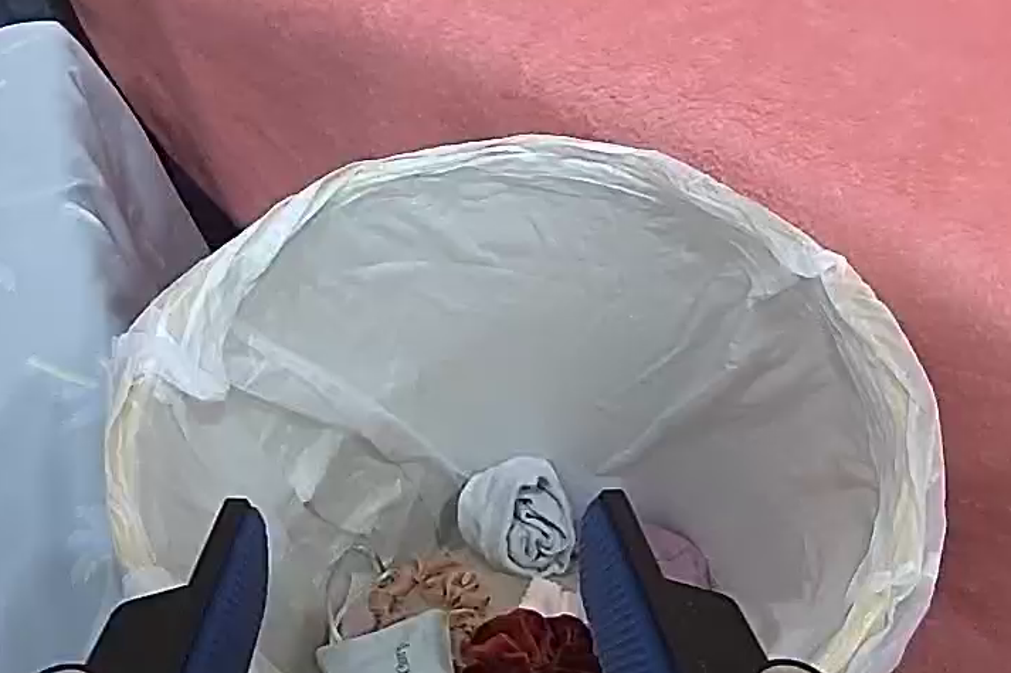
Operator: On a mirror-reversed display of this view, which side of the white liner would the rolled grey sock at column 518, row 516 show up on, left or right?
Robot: right
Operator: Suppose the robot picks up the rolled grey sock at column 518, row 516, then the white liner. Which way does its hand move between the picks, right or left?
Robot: right
